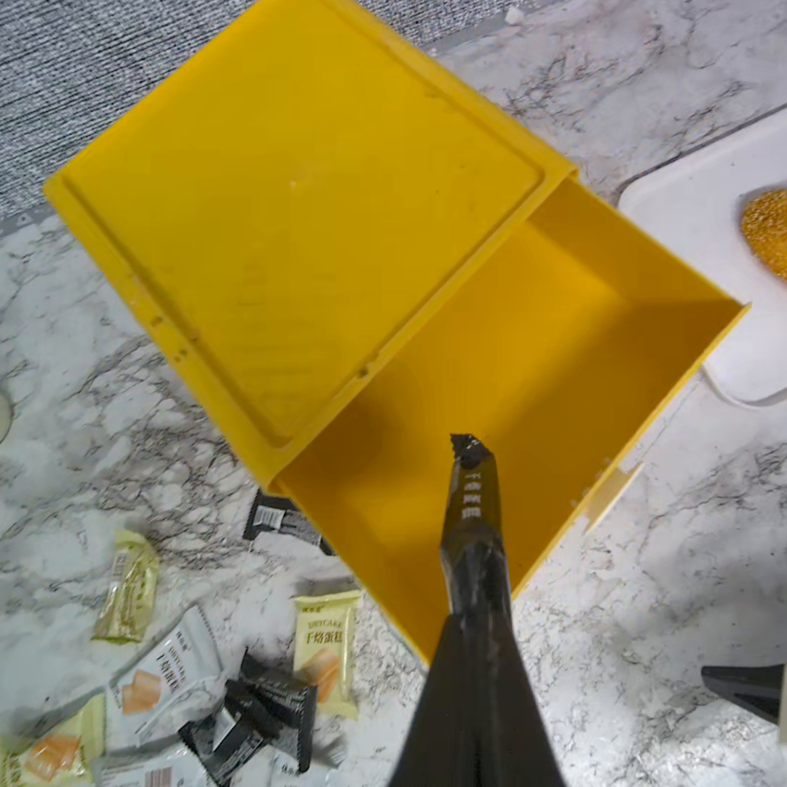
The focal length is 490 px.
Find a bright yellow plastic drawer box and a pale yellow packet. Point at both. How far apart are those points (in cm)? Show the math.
Bright yellow plastic drawer box: pixel (372, 266), depth ~ 21.4 cm
Pale yellow packet: pixel (323, 613), depth ~ 37.2 cm
Offset in the image plane ~ 23.0 cm
Depth offset = 37.2 - 21.4 = 15.8 cm
Straight-line distance = sqrt(offset in the image plane**2 + depth offset**2) = sqrt(23.0**2 + 15.8**2) = 27.9 cm
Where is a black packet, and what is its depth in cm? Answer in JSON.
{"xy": [275, 513], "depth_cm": 39.0}
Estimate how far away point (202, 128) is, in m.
0.238
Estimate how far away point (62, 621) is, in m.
0.405
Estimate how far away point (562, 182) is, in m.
0.231
